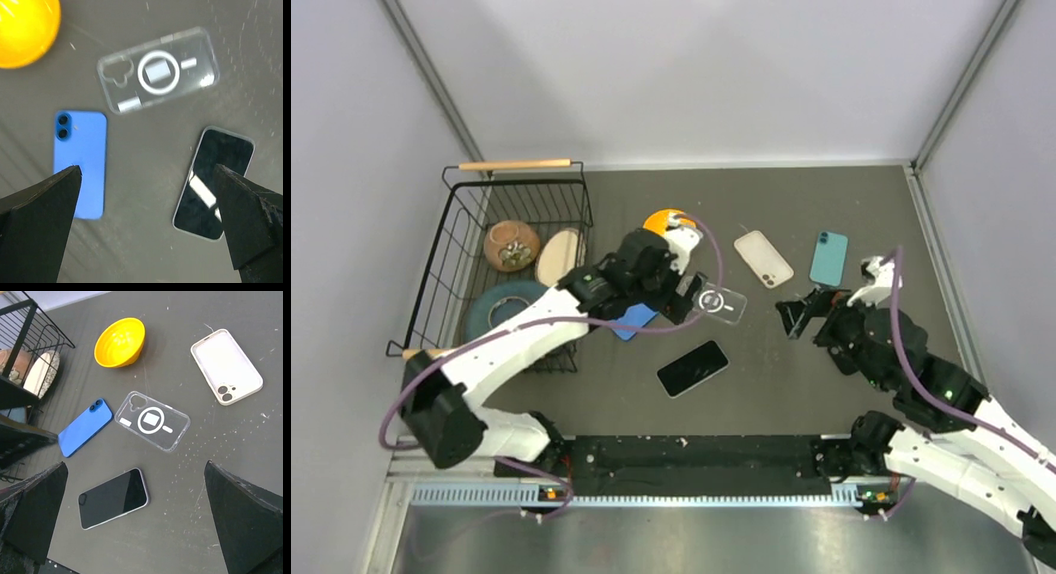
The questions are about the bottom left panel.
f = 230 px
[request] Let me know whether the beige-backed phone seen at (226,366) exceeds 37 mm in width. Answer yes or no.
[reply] Yes.
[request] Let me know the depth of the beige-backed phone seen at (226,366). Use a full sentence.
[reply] Seen from the camera, the beige-backed phone seen at (226,366) lies at a depth of 41.7 cm.
